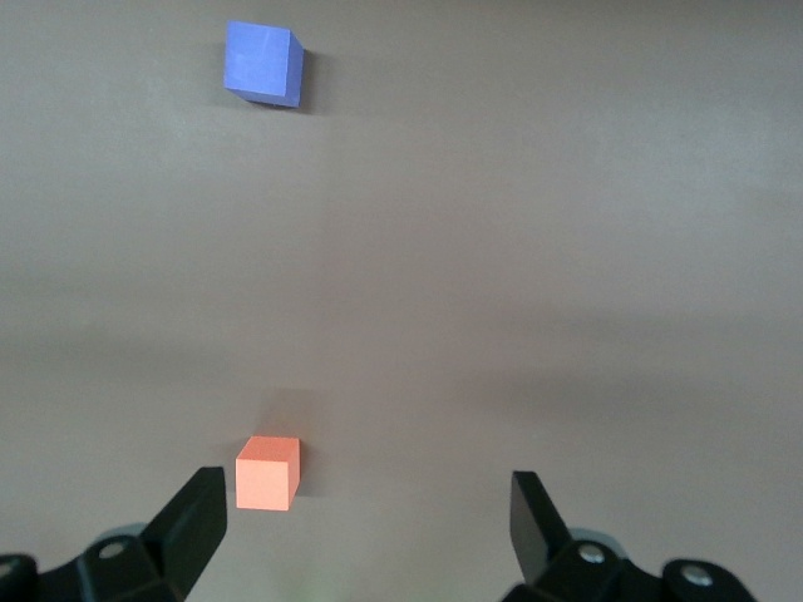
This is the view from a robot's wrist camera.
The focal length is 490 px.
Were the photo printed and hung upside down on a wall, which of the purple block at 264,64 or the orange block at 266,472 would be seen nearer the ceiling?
the orange block
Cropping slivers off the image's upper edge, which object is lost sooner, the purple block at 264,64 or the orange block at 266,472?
the purple block
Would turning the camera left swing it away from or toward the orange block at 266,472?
toward
